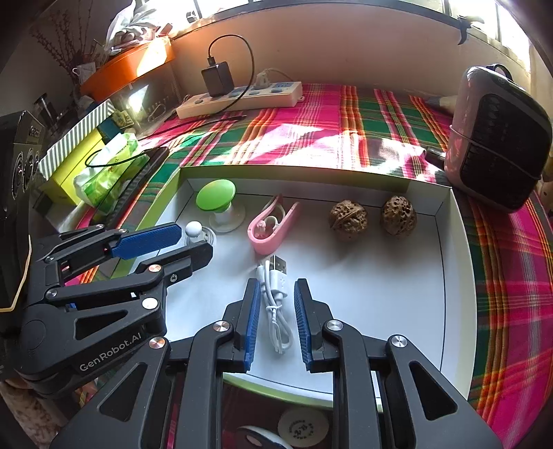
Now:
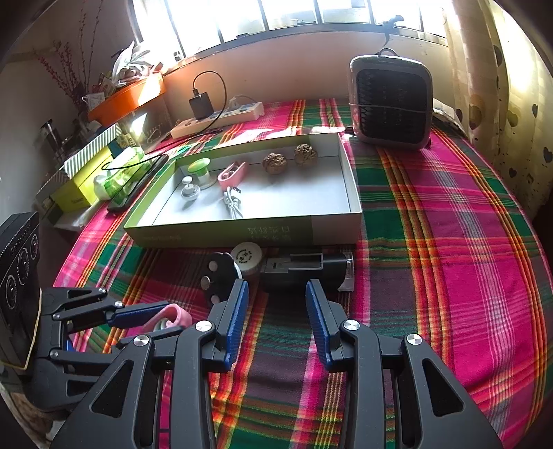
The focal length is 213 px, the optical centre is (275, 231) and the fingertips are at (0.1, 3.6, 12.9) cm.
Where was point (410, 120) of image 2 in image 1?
[518, 182]
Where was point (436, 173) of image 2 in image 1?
[522, 256]
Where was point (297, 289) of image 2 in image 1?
out of view
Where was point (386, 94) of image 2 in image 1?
[506, 135]
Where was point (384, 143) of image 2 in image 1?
[480, 199]
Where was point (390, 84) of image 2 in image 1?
[513, 124]
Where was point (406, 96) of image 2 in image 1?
[525, 148]
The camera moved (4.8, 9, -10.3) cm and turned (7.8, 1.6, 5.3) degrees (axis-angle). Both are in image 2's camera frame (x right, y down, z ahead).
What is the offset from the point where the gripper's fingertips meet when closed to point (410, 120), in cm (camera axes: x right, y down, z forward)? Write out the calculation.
In image 1: (518, 182)
Lens distortion: too large to triangulate
Depth ≈ 20.5 cm
Right of the camera ≈ 17.3 cm
Down from the camera ≈ -14.3 cm
Offset = (right, down, depth) - fingertips = (17.3, -14.3, 20.5) - (0.1, 3.6, 12.9) = (17.2, -17.9, 7.6) cm
Between the fingers? no
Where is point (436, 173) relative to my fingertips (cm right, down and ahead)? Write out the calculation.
In image 1: (522, 256)
Lens distortion: too large to triangulate
Depth ≈ 20.7 cm
Right of the camera ≈ 20.6 cm
Down from the camera ≈ -7.5 cm
Offset = (right, down, depth) - fingertips = (20.6, -7.5, 20.7) - (0.1, 3.6, 12.9) = (20.5, -11.1, 7.8) cm
Between the fingers? no
